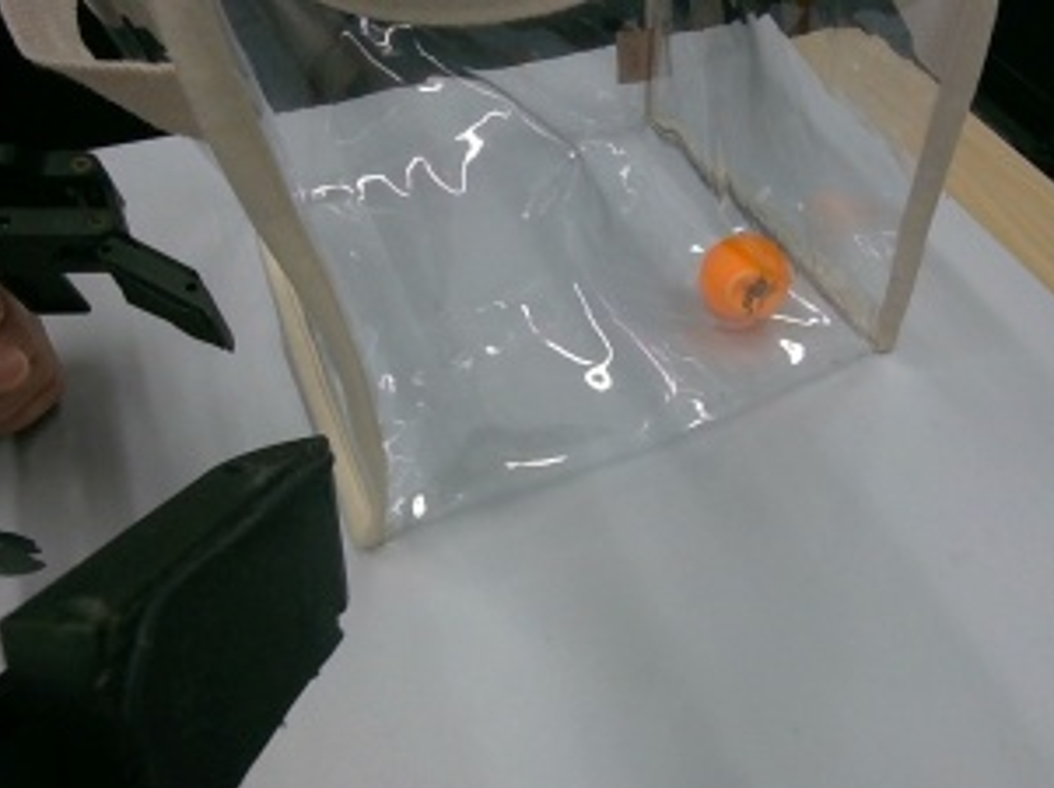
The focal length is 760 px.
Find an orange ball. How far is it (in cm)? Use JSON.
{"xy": [744, 267], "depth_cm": 34.0}
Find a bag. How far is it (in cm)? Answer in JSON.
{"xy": [590, 201], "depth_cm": 39.6}
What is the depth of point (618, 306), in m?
0.36
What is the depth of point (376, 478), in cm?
24.4
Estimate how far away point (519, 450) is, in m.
0.31
